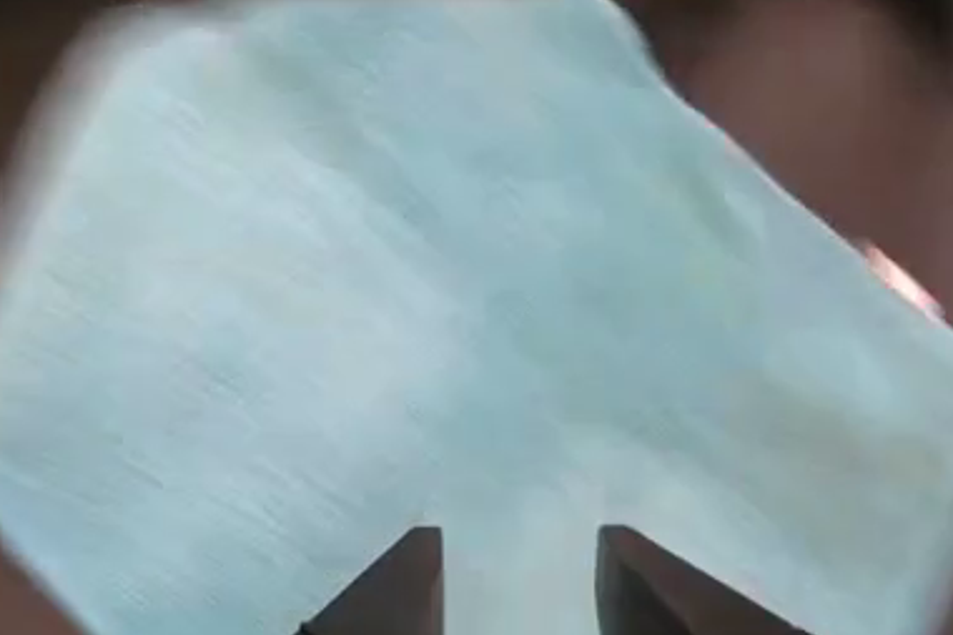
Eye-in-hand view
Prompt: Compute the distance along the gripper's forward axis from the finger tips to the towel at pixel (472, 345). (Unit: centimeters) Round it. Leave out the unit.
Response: 14

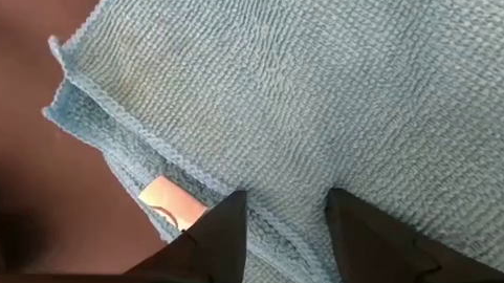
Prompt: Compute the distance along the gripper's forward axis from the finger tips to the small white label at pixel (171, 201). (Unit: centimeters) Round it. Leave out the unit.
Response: 1

